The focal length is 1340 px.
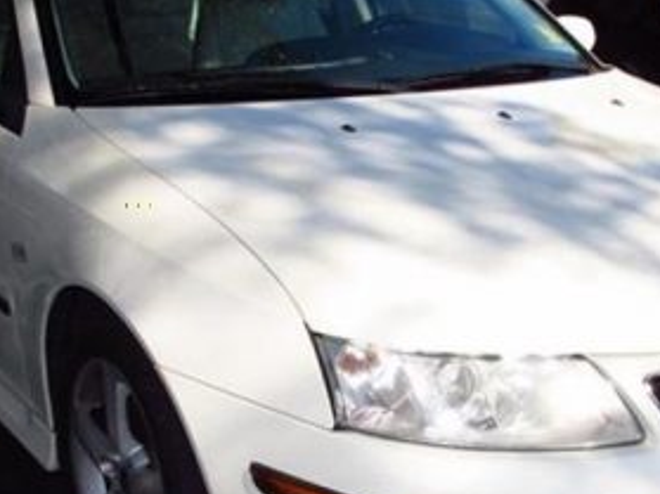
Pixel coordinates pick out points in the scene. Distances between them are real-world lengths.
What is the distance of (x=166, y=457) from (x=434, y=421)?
1.92 feet

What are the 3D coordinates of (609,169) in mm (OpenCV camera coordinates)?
(648, -182, 3089)

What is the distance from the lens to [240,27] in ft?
11.9

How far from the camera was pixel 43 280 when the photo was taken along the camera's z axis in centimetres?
305

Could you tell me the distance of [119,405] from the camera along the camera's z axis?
2886 mm

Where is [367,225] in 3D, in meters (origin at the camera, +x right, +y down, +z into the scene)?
(0.08, -0.04, 2.68)

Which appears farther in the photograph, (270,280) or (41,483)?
(41,483)

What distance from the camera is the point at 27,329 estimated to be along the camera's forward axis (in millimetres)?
3215

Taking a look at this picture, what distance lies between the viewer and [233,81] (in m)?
3.43

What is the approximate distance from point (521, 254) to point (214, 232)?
0.61 metres

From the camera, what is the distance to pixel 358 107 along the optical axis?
3.36 m

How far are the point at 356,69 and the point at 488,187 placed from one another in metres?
0.82

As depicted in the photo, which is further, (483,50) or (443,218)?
(483,50)

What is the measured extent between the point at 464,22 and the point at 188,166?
136 cm

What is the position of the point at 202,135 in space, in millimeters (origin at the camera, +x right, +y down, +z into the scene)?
(-290, -253, 3095)

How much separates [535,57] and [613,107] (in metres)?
0.39

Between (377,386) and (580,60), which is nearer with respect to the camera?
(377,386)

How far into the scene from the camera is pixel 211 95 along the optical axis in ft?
11.0

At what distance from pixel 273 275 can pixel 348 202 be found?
34 cm

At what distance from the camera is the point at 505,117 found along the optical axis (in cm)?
339

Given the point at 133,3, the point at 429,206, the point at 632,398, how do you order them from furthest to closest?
the point at 133,3, the point at 429,206, the point at 632,398

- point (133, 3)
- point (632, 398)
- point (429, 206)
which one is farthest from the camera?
point (133, 3)

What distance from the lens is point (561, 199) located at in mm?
2870
